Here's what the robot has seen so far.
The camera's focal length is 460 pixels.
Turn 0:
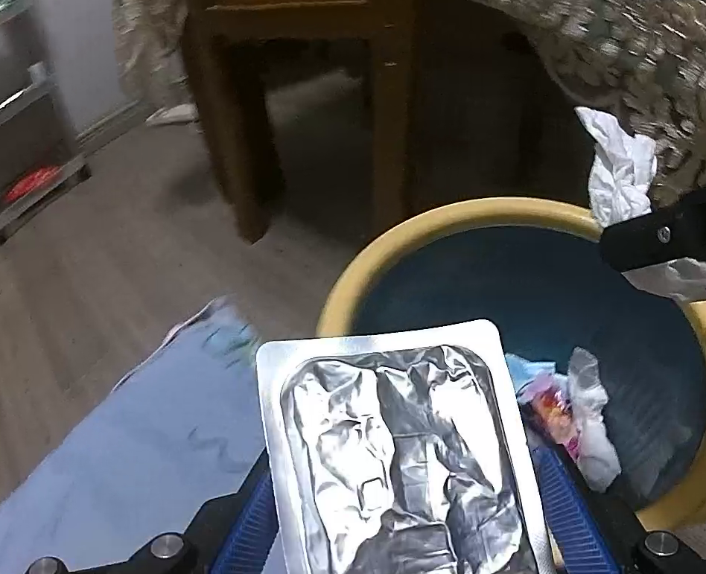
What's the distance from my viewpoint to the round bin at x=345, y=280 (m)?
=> roughly 0.292 m
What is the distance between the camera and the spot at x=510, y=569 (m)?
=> roughly 0.092 m
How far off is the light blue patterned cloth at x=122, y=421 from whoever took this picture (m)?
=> roughly 0.268 m
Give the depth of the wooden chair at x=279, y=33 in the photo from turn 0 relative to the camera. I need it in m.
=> roughly 0.444 m
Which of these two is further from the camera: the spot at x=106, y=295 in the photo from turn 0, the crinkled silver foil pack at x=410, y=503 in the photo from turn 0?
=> the spot at x=106, y=295 in the photo from turn 0
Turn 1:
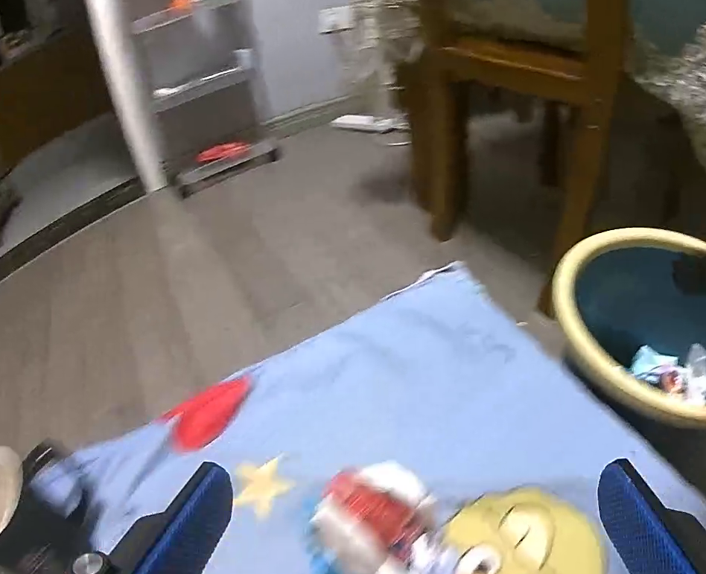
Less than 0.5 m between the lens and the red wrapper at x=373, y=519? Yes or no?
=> yes
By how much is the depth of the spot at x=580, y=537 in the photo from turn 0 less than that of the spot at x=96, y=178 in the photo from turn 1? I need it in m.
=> 1.709 m
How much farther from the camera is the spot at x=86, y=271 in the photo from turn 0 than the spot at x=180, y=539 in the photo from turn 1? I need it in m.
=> 0.730 m
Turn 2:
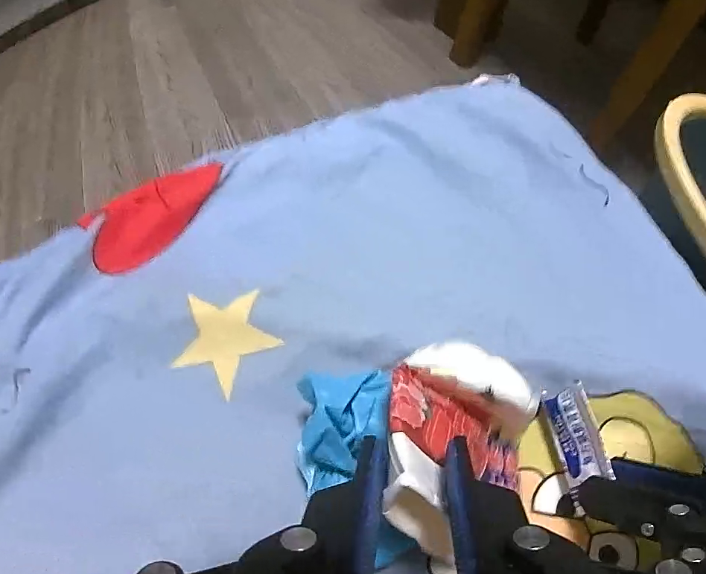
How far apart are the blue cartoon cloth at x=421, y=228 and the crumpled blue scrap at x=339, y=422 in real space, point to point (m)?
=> roughly 0.123 m
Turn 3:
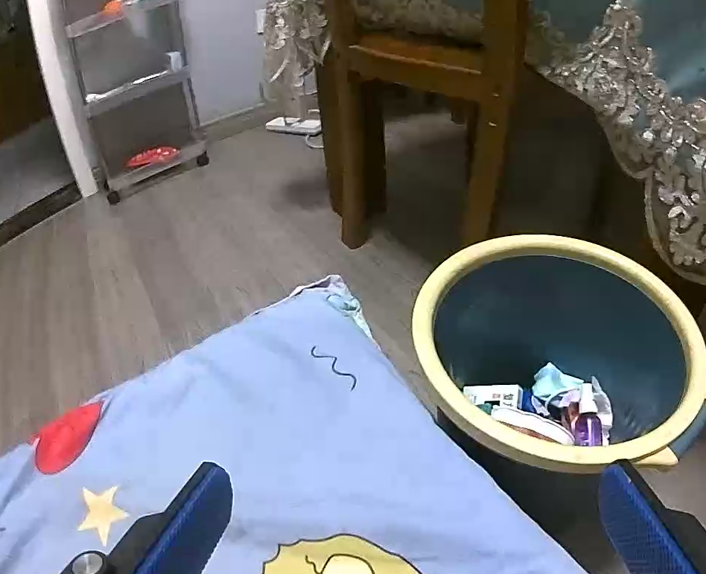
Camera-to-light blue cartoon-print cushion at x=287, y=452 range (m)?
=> roughly 0.317 m
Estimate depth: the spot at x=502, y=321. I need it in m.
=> roughly 0.492 m
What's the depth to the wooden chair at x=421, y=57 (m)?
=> roughly 0.570 m
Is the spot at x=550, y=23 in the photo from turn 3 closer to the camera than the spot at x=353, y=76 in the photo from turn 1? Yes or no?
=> yes
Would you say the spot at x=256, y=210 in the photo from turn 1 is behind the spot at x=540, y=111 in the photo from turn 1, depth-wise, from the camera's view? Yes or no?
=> no
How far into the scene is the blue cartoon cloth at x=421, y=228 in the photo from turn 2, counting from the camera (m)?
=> roughly 0.239 m
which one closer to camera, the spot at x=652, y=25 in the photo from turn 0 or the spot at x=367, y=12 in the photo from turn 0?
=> the spot at x=652, y=25 in the photo from turn 0
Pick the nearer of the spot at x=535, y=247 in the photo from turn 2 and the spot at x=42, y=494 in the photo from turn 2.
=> the spot at x=42, y=494 in the photo from turn 2
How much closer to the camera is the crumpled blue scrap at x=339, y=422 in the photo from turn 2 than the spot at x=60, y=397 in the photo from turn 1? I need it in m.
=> 0.631 m
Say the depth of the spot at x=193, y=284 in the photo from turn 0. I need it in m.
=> roughly 0.726 m
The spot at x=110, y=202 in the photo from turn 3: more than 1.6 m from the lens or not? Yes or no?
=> no
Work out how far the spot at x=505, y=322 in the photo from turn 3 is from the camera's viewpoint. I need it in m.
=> roughly 0.493 m
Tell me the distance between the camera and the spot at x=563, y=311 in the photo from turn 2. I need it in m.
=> roughly 0.212 m
